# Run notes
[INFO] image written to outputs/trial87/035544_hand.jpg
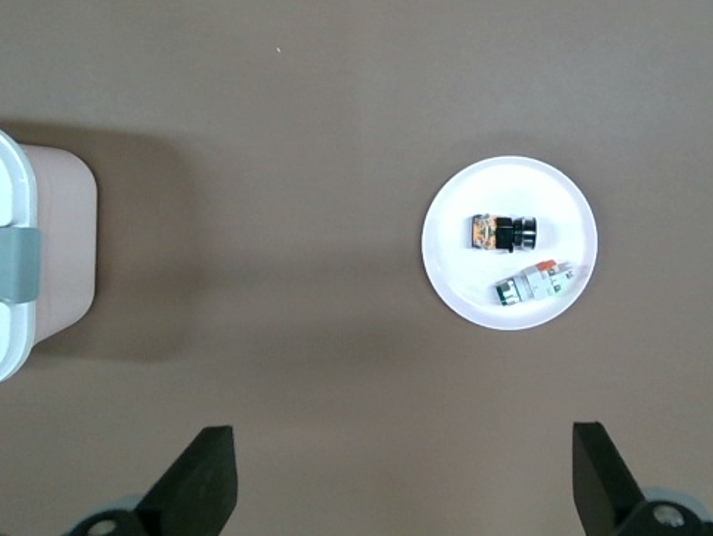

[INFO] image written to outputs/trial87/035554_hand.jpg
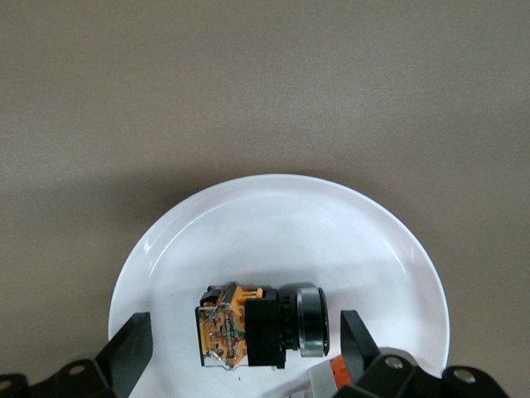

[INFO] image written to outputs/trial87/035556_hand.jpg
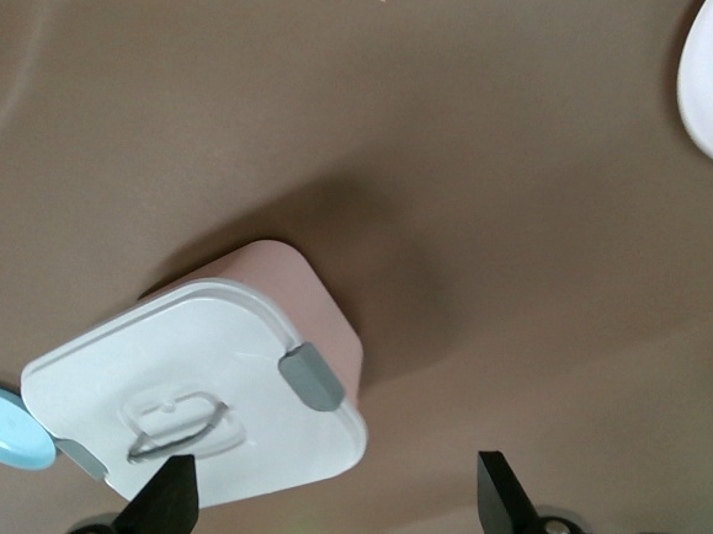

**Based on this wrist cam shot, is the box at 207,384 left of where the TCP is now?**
Yes

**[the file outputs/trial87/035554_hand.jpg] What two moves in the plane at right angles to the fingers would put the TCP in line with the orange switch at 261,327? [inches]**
Right: 0.3 inches; down: 0.2 inches

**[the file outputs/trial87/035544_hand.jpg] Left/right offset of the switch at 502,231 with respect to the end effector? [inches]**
Right: 3.1 inches

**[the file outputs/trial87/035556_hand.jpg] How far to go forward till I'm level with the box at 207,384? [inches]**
10.1 inches

